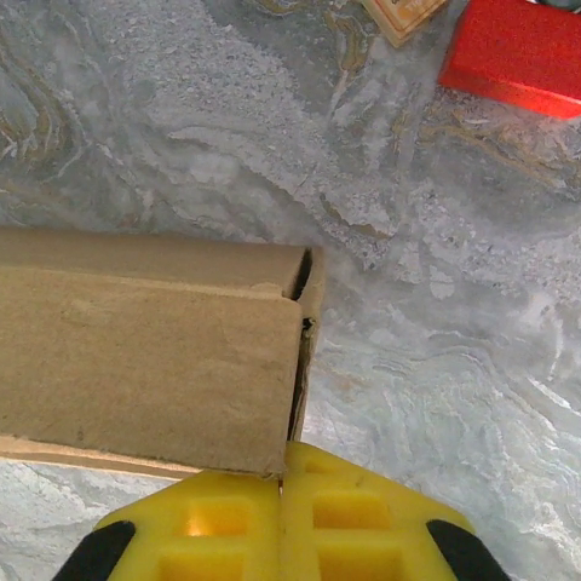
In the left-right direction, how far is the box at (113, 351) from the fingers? It comes to 3.4 centimetres to the left.
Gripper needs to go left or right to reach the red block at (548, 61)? Looks like right.
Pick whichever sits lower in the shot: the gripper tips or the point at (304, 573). The point at (304, 573) is lower in the shot.
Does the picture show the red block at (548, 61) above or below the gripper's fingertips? In the picture, the red block at (548, 61) is above the gripper's fingertips.
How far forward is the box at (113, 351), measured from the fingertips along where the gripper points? The box at (113, 351) is 1.2 centimetres ahead.
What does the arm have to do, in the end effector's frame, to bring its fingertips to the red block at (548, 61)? The gripper should go 10.4 centimetres to the right, 7.5 centimetres up and 12.9 centimetres forward.
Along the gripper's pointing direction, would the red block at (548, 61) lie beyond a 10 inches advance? No
